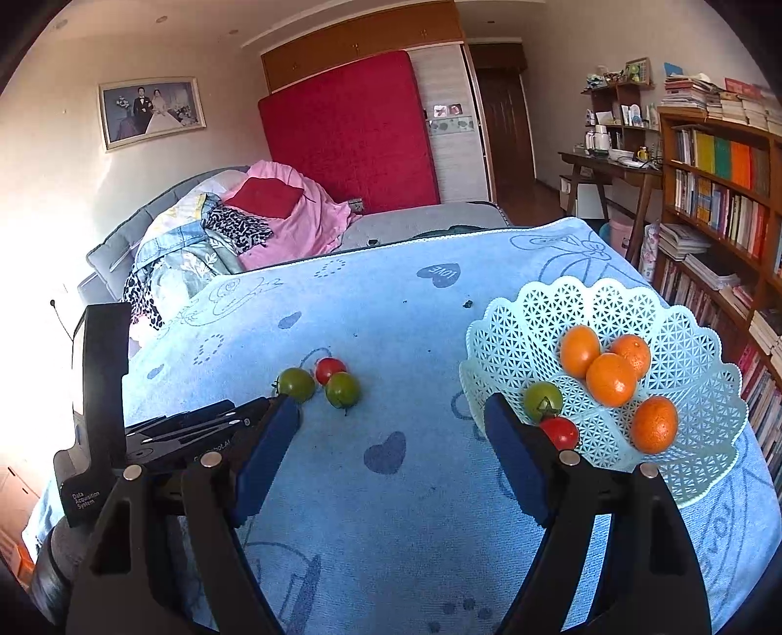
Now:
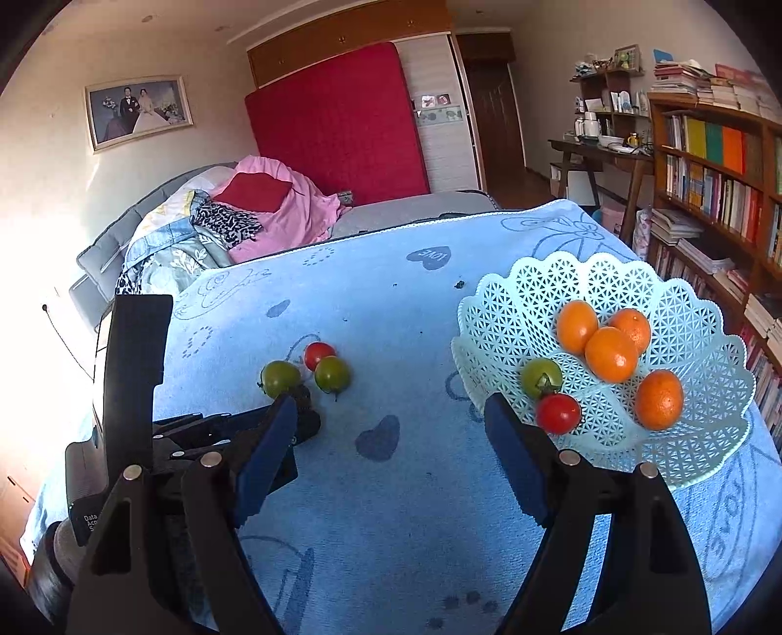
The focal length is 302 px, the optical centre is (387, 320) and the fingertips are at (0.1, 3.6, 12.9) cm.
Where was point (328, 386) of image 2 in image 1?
[338, 401]
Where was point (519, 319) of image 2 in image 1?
[524, 342]
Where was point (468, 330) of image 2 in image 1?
[475, 354]
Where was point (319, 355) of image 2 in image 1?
[330, 370]
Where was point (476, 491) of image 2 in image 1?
[478, 503]
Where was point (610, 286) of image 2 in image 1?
[613, 311]
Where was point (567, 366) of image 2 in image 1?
[568, 389]
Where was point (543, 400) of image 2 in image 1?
[544, 422]
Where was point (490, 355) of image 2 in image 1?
[495, 377]
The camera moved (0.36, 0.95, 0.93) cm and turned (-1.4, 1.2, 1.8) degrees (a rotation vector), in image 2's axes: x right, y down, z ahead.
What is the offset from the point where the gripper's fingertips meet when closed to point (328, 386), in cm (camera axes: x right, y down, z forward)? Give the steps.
Same point in image 1: (338, 401)
Lens distortion: small
Without the rotation = (338, 401) rotated by (1.4, -1.2, -1.8) degrees = (334, 395)
Shift in y = 395 − 386 = 9 px, too small to triangulate
Depth ≈ 22.9 cm
Right of the camera ≈ -4.6 cm
Down from the camera ≈ 5.2 cm
Offset = (right, down, depth) − fingertips = (-4.6, 5.2, 22.9) − (0.1, 3.6, 12.9) = (-4.7, 1.6, 10.0) cm
Would closing now pinch that exact spot? no
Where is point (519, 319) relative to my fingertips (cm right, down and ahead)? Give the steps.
Same point in image 1: (524, 342)
Lens distortion: too large to triangulate
Depth ≈ 22.1 cm
Right of the camera ≈ 10.4 cm
Down from the camera ≈ -0.1 cm
Offset = (right, down, depth) − fingertips = (10.4, -0.1, 22.1) − (0.1, 3.6, 12.9) = (10.3, -3.7, 9.2) cm
Would closing now pinch that exact spot? no
